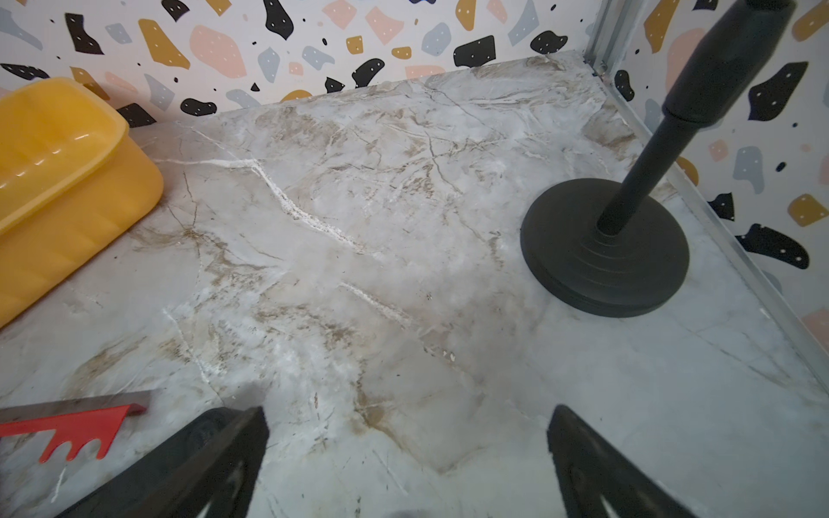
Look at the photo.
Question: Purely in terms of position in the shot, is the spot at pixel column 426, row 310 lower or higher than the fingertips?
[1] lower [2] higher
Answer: 2

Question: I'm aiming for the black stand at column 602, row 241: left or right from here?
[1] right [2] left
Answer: 1

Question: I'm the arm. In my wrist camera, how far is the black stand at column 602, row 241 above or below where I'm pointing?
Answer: up: 0.2 centimeters

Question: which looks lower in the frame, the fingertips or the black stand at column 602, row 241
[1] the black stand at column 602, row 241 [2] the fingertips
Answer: 2

